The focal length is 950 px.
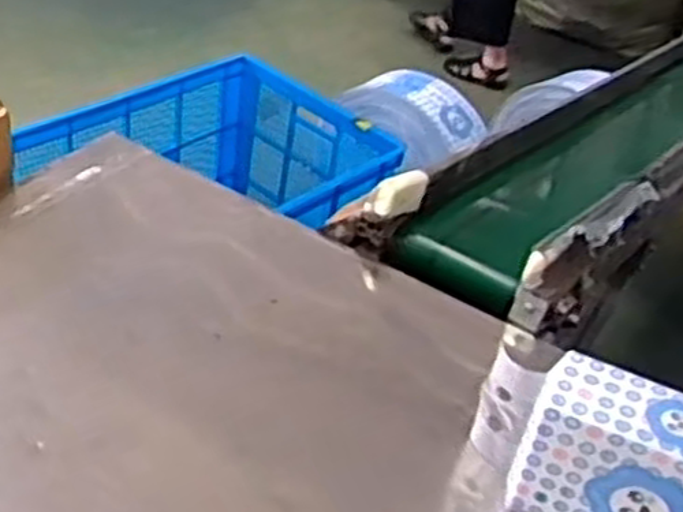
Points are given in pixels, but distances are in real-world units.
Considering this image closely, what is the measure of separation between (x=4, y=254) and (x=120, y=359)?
255mm

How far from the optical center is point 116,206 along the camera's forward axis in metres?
1.415

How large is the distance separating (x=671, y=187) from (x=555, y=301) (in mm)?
765

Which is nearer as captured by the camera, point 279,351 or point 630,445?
point 630,445

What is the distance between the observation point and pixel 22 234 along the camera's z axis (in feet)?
4.285

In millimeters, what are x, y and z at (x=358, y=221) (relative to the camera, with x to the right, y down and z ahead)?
(24, -51, 1459)

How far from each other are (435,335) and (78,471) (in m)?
0.598

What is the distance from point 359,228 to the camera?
4.803 feet

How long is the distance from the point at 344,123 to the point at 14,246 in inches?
66.56

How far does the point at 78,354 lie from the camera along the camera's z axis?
1.139 m

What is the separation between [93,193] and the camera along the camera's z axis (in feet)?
4.645

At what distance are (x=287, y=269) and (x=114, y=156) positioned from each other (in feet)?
1.159

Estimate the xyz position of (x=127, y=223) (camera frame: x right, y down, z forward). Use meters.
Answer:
(-0.313, -0.048, 1.369)

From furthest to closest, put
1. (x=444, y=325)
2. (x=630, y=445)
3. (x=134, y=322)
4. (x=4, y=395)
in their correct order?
(x=444, y=325) > (x=134, y=322) > (x=4, y=395) > (x=630, y=445)

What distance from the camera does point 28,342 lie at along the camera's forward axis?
3.744 feet

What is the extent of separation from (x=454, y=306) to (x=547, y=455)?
0.427 m

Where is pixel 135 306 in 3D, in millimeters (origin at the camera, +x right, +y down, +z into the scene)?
(-268, 65, 1213)

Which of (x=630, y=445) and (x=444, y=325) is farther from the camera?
(x=444, y=325)

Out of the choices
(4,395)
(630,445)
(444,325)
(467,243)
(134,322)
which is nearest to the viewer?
(630,445)

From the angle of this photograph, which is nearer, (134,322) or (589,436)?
(589,436)

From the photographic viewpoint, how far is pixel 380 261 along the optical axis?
1.478 meters

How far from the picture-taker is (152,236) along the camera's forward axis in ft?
4.370

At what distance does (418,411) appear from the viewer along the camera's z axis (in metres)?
1.231
